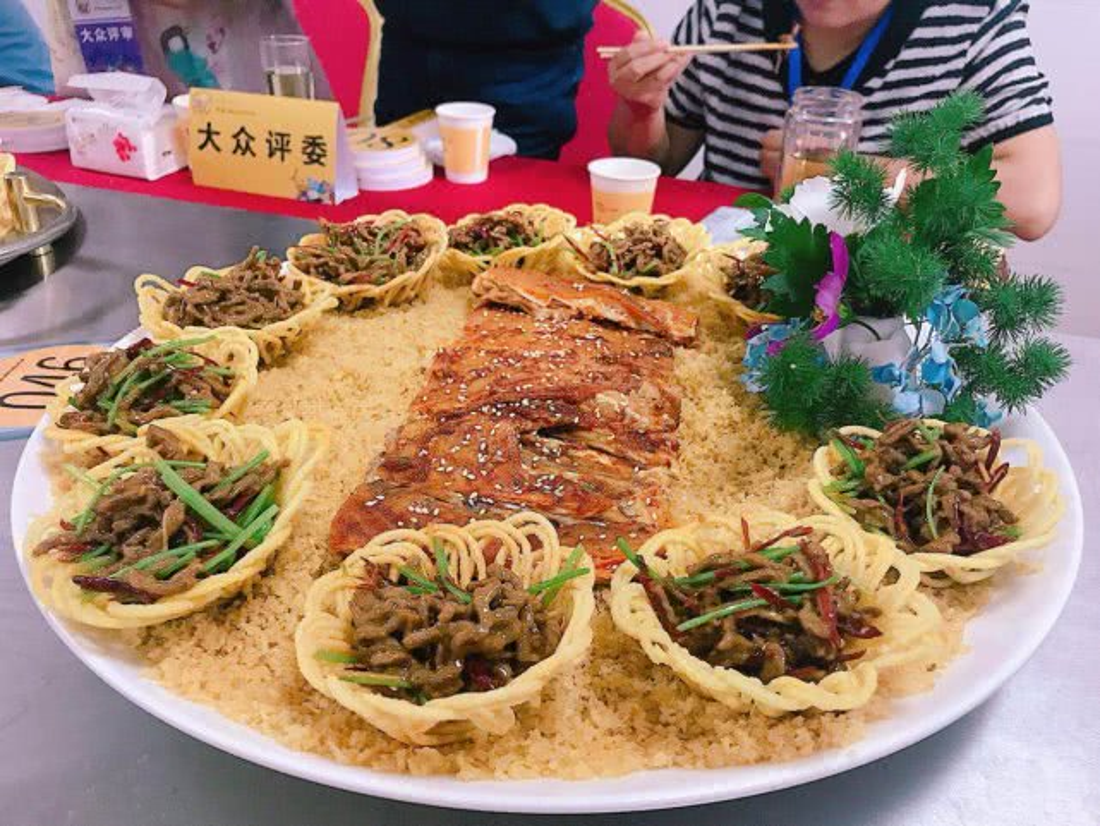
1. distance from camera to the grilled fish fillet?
approximately 1.031 metres
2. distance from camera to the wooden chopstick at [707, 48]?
approximately 1.282 metres
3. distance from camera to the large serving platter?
approximately 0.631 metres
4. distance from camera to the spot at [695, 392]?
approximately 0.969 metres
